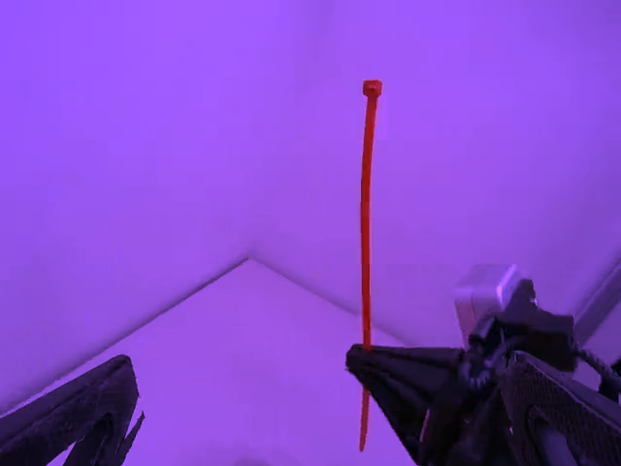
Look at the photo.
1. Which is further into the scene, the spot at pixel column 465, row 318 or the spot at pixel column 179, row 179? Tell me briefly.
The spot at pixel column 179, row 179 is farther.
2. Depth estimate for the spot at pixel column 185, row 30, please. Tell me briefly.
I'd estimate 0.495 meters.
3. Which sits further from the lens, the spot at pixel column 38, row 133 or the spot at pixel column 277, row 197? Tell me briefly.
The spot at pixel column 277, row 197 is more distant.
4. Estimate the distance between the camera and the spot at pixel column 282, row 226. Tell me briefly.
Its depth is about 1.032 meters.
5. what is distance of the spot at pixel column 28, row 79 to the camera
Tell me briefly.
Close to 0.348 meters.
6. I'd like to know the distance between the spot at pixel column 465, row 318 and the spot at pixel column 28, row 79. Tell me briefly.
Roughly 0.421 meters in a straight line.
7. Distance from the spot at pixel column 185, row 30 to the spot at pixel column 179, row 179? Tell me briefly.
Estimated: 0.226 meters.
